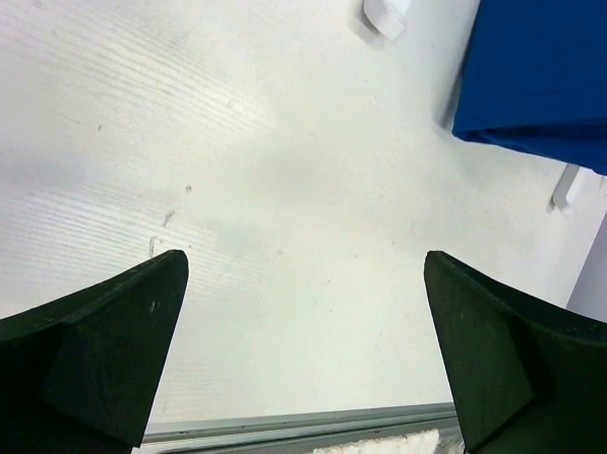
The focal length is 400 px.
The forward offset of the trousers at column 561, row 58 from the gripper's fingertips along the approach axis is 0.212 m.
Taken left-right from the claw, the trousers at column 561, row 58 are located 0.198 m right.
